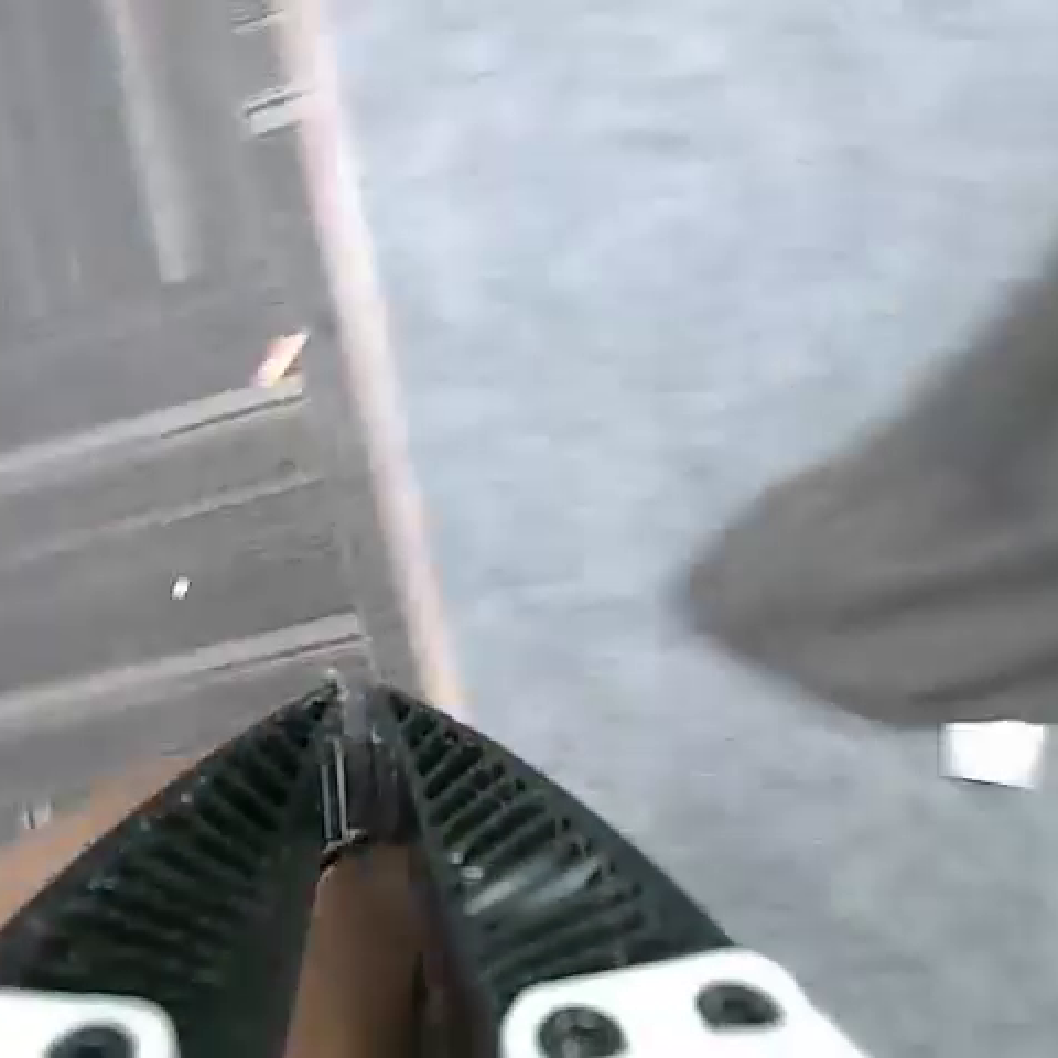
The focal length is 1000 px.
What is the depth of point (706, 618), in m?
0.222
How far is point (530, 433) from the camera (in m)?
0.225
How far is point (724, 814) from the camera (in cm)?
22.4
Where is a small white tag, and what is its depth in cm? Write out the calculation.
Location: (995, 757)
Edge pixels: (938, 746), (1043, 757)
Apparent size = √((1043 - 938)² + (757 - 746)²) = 106 px
Real size ≈ 2.1 cm
Depth = focal length × real size / apparent size = 1000 × 2.1 / 106 = 19.8 cm
